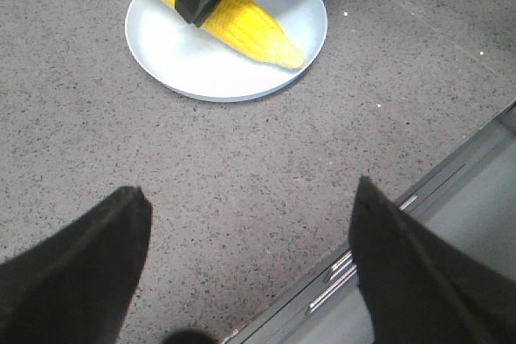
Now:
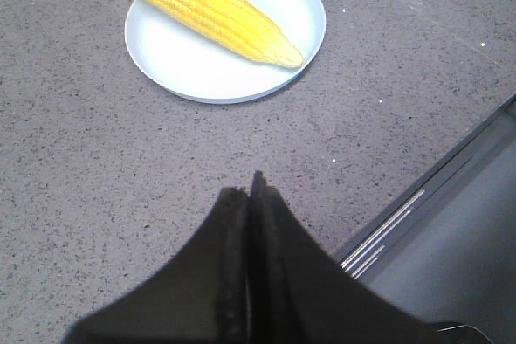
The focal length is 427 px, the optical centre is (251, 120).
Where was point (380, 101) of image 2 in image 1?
[378, 106]
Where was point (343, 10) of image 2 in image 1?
[345, 13]
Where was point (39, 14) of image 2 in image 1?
[39, 4]
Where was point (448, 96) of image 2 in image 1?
[446, 103]
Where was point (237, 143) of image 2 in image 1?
[234, 142]
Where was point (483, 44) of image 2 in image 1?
[482, 53]
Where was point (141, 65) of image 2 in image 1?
[140, 61]
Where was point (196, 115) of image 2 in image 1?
[195, 113]
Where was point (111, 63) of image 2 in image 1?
[110, 57]
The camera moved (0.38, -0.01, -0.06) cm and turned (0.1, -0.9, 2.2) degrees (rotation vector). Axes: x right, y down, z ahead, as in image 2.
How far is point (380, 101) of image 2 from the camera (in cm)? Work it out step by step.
Same point in image 1: (378, 106)
Lens distortion: small
With the camera's turn undone = (378, 106) rotated by (-0.1, 0.9, -2.2) degrees = (385, 102)
Shift in x = 385 - 380 = 5 px, too small to triangulate
Depth ≈ 36.1 cm
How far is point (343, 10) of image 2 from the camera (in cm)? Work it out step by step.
Same point in image 1: (345, 13)
Lens distortion: small
With the camera's turn undone = (345, 13) rotated by (-0.1, 0.9, -2.2) degrees = (348, 10)
Shift in x = 348 - 343 = 5 px, too small to triangulate
Depth ≈ 42.3 cm
